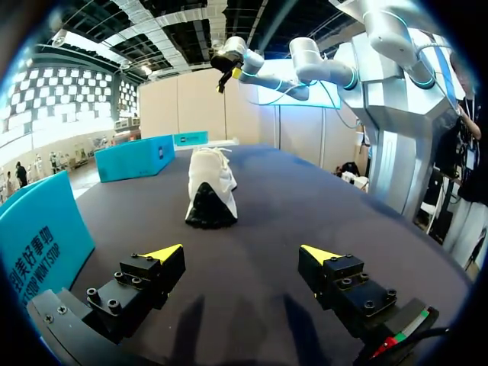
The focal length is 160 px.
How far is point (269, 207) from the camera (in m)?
0.32
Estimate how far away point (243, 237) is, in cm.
23.7
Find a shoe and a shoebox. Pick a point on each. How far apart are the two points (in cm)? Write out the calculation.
Shoe: pixel (212, 209), depth ≈ 24.7 cm
Shoebox: pixel (139, 158), depth ≈ 51.9 cm
Difference across the image ≈ 37.4 cm
Depth difference = 51.9 - 24.7 = 27.2 cm
Straight-line distance = sqrt(difference across the image^2 + depth difference^2) = sqrt(37.4^2 + 27.2^2) = 46.2 cm
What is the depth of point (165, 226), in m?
0.26
